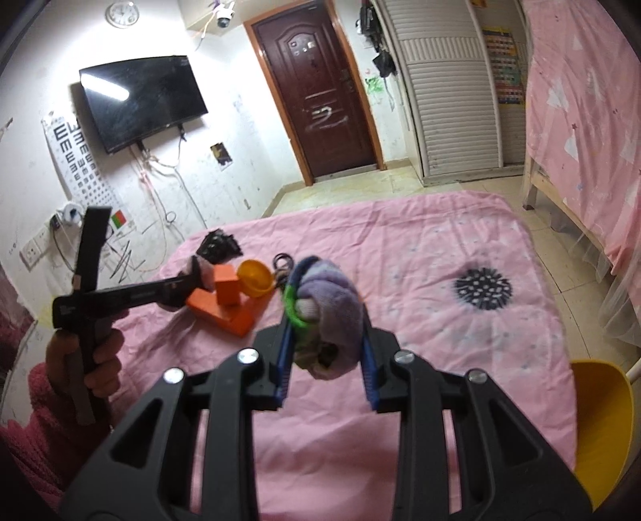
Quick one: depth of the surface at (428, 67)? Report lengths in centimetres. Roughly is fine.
It's 131 cm away.
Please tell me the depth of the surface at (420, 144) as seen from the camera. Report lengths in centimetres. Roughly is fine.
It's 170 cm away.
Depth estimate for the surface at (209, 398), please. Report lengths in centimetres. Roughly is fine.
Looks like 7 cm.
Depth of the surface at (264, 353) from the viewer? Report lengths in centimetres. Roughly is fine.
It's about 8 cm away.
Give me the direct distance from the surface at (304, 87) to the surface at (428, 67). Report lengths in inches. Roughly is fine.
About 52 in apart.
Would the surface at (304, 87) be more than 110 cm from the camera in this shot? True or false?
true
